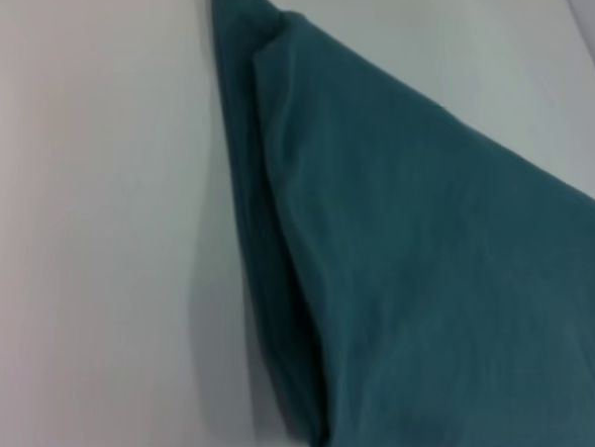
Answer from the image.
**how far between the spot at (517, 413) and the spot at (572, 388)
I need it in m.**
0.082 m

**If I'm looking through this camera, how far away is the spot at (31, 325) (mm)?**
173 mm

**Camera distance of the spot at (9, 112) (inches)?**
7.7 in

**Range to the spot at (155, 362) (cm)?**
19.9 cm

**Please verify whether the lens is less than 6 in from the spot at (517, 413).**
no

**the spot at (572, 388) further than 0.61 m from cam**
no

